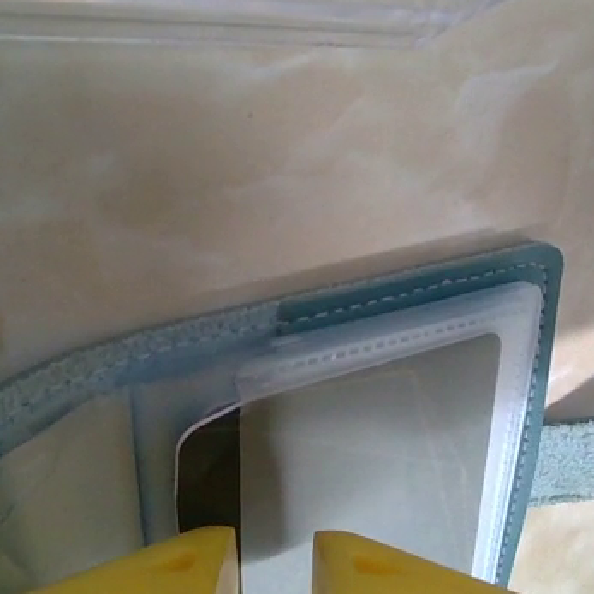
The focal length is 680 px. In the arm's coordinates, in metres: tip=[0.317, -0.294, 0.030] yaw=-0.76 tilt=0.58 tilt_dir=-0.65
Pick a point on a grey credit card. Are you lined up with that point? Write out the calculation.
Grey credit card: at (392, 447)
Going straight down, the gripper lands at: (251, 535)
Offset right in the picture ≈ 0.027 m
Offset up in the picture ≈ 0.005 m
Picture right, in the arm's axes = (cos(yaw), sin(yaw)) = (cos(-0.76), sin(-0.76)) = (0.725, -0.689)
Picture up, in the arm's axes = (-sin(yaw), cos(yaw)) = (0.689, 0.725)
Move = offset right × picture right + offset up × picture up = 0.027 × (0.725, -0.689) + 0.005 × (0.689, 0.725) = (0.023, -0.015) m
Goal = tip + move = (0.317, -0.294) + (0.023, -0.015) = (0.340, -0.309) m
Length of the move = √(0.023² + (-0.015)²) = 0.027 m
Lined up (within 0.02 m)? 0.027 ≥ 0.02, so no
